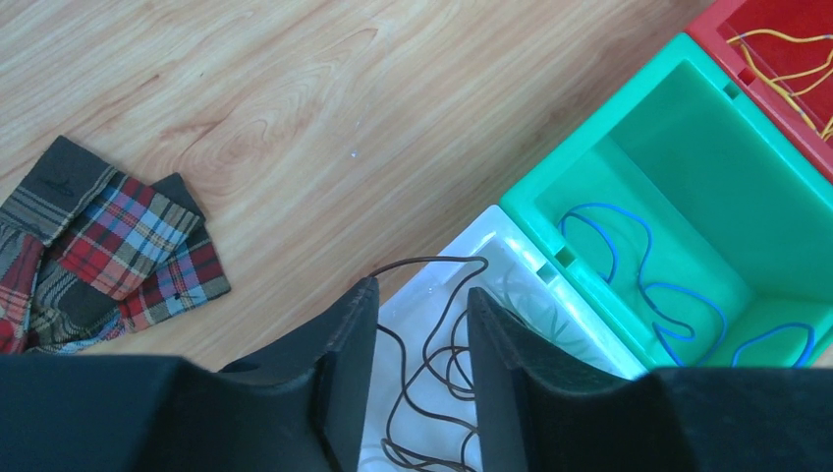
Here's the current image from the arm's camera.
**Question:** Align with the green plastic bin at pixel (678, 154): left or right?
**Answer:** right

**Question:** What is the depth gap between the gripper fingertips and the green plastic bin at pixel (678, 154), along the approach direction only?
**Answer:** 10.3 cm

